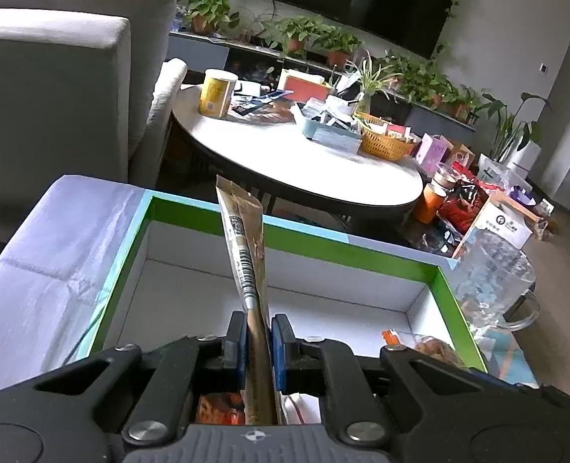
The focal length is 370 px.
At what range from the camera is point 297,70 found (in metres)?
2.29

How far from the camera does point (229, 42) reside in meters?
2.14

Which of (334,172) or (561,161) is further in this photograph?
(561,161)

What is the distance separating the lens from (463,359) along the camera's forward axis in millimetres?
277

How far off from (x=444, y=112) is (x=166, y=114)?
246.0 centimetres

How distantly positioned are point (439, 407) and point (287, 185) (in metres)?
0.71

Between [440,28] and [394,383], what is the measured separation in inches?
118.64

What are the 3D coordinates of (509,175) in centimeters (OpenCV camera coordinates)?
(187.8, -46.4, 268.5)

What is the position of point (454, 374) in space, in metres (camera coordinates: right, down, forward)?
(0.042, 0.034, 0.079)

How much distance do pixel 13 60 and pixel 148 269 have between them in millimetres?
363

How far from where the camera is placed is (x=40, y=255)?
28.0 centimetres

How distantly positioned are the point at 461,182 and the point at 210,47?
177.9cm

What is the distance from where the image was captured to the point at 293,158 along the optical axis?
875mm

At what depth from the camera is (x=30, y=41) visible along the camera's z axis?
1.135 ft

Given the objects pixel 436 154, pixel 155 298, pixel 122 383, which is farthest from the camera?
pixel 436 154

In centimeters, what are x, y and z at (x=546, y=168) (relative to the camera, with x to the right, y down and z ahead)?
(315.6, -75.5, 361.5)

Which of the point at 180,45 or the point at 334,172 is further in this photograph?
the point at 180,45

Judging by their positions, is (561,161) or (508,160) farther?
(561,161)

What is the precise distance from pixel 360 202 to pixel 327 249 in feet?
1.63

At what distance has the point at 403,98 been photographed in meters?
2.47

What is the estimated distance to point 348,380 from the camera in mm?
80

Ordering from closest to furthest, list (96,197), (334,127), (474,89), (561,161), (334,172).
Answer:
(96,197) < (334,172) < (334,127) < (474,89) < (561,161)

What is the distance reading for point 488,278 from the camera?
0.34m
